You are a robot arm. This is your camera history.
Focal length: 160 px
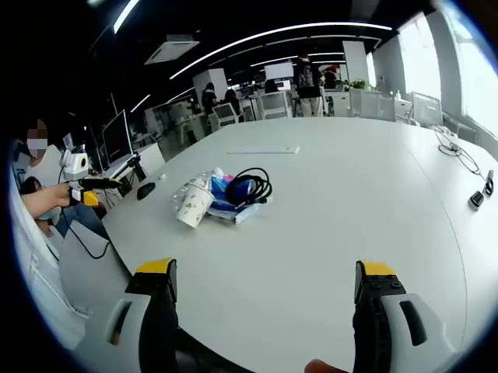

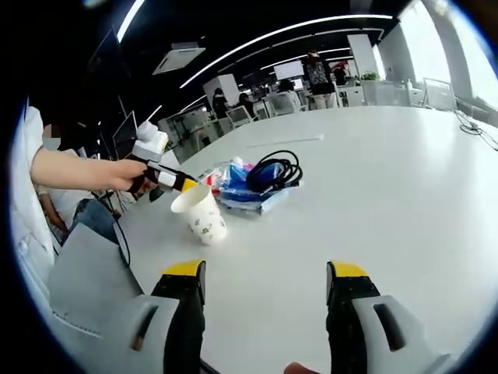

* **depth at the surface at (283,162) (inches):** 11.9
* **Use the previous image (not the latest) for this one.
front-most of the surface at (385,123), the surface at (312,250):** surface at (312,250)
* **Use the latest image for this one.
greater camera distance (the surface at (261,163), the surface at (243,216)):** surface at (261,163)
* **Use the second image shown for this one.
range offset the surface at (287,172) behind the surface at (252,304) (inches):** 5.5
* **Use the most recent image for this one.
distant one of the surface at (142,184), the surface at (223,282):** surface at (142,184)
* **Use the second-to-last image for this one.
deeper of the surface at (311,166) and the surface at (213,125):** surface at (213,125)
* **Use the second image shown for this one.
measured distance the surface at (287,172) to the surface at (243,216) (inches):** 4.3
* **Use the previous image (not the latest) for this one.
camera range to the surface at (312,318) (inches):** 6.0
